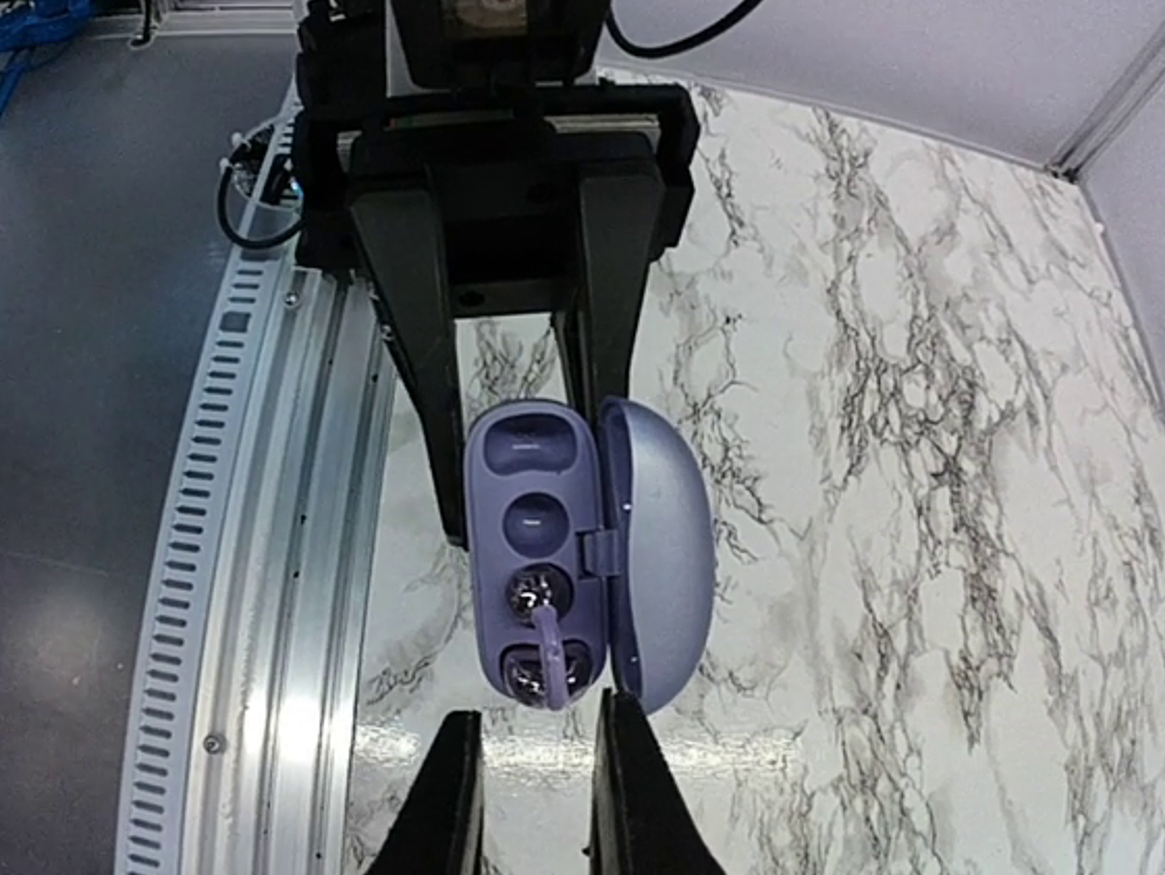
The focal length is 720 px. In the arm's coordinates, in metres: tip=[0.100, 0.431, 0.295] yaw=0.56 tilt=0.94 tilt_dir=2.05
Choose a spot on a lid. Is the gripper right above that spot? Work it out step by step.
Lid: pixel (659, 512)
Where the gripper would land: (450, 729)
Error right in the picture ≈ 0.026 m
Error up in the picture ≈ 0.038 m
Picture right, in the arm's axes = (cos(yaw), sin(yaw)) = (cos(0.56), sin(0.56)) = (0.847, 0.531)
Picture up, in the arm's axes = (-sin(yaw), cos(yaw)) = (-0.531, 0.847)
Move = error right · picture right + error up · picture up = 0.026 · (0.847, 0.531) + 0.038 · (-0.531, 0.847) = (0.002, 0.046) m
Target = tip + move = (0.100, 0.431) + (0.002, 0.046) = (0.102, 0.477) m
Length of the move = √(0.002² + 0.046²) = 0.046 m
Lined up (within 0.02 m)? 0.046 ≥ 0.02, so no
